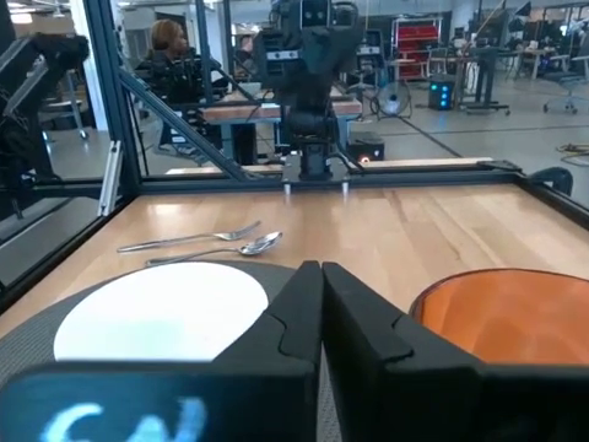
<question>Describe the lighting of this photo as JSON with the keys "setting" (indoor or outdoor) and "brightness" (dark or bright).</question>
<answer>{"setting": "indoor", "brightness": "bright"}</answer>
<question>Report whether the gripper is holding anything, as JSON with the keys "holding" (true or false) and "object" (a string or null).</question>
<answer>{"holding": false, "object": null}</answer>
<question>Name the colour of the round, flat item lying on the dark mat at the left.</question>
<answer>White</answer>
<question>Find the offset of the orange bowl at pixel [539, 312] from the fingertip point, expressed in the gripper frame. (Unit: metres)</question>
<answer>Right: 0.096 m, then down: 0.038 m, then forward: 0.044 m.</answer>
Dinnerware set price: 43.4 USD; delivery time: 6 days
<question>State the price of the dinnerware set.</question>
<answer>43.4 USD</answer>
